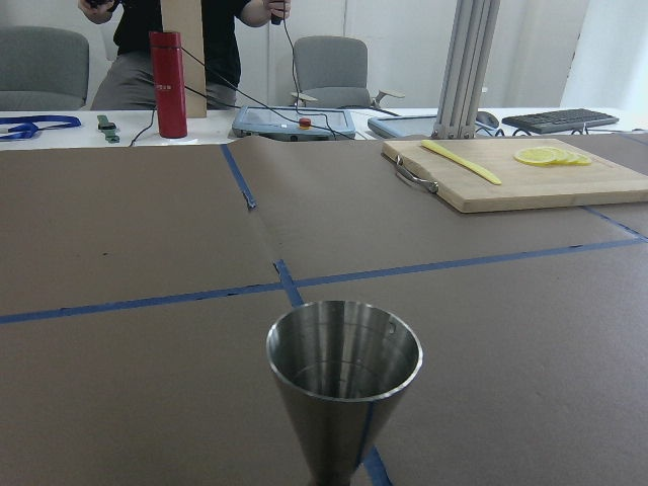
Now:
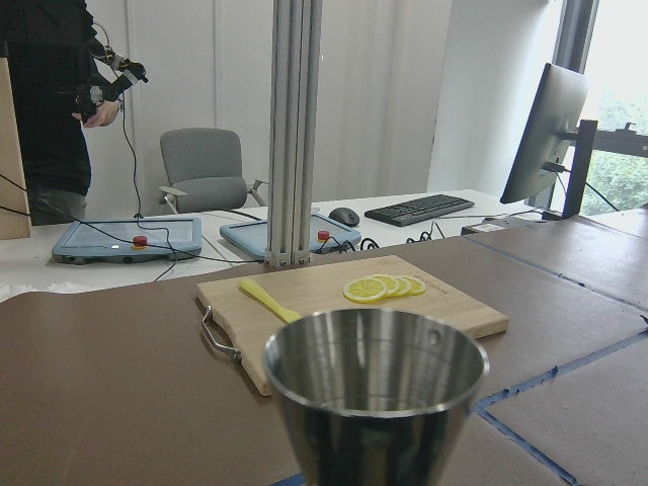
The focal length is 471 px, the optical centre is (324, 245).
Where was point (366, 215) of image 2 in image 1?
[503, 121]
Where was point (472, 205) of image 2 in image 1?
[616, 120]
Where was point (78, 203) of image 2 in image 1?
[230, 97]
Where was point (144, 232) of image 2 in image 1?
[305, 117]
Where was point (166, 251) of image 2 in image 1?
[326, 133]
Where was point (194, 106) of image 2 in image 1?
[326, 14]
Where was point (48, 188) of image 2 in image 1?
[208, 82]
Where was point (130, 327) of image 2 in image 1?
[337, 165]
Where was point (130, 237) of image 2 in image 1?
[296, 118]
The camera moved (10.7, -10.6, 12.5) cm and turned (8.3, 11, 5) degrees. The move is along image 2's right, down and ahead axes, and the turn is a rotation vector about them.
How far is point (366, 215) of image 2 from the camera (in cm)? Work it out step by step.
In image 1: (503, 121)
Lens distortion: small
With the camera's turn undone = (503, 121) rotated by (-8.3, -11, -5) degrees = (394, 186)
Parallax in y = 186 - 215 = -29 px
Pixels from centre = 186 - 245 = -59 px
Depth = (focal length × move down - pixels from centre × move ahead) / parallax = (471 × (-10.6) - (-59) × 12.5) / (-29) = (-4992.6 - (-737.5)) / (-29) = -4255.1 / (-29) = 146.7 cm
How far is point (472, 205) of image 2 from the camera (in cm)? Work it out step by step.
In image 1: (616, 120)
Lens distortion: small
With the camera's turn undone = (616, 120) rotated by (-8.3, -11, -5) degrees = (489, 180)
Parallax in y = 180 - 205 = -25 px
Pixels from centre = 180 - 245 = -65 px
Depth = (focal length × move down - pixels from centre × move ahead) / parallax = (471 × (-10.6) - (-65) × 12.5) / (-25) = (-4992.6 - (-812.5)) / (-25) = -4180.1 / (-25) = 167.2 cm
